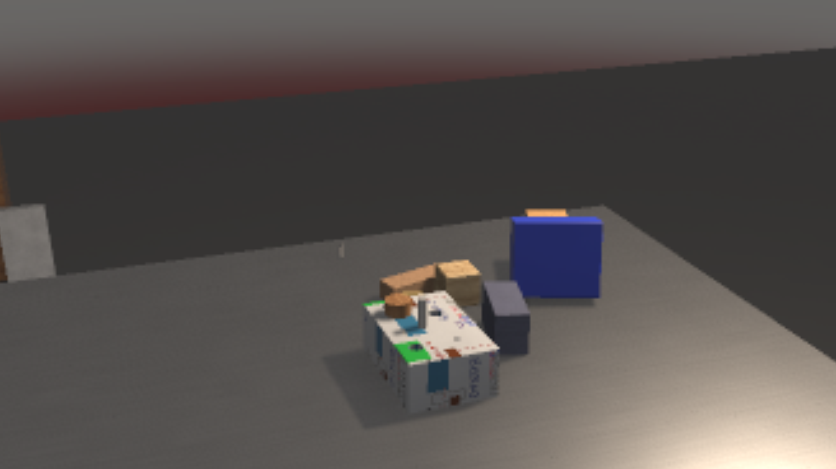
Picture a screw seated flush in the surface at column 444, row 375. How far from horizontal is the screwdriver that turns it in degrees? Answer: roughly 0 deg
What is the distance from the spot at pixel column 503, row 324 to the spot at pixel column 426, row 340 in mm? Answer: roughly 92 mm
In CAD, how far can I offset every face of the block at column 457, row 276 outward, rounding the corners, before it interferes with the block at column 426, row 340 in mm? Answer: roughly 54 mm
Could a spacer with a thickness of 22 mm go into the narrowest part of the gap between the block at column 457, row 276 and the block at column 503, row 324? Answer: yes
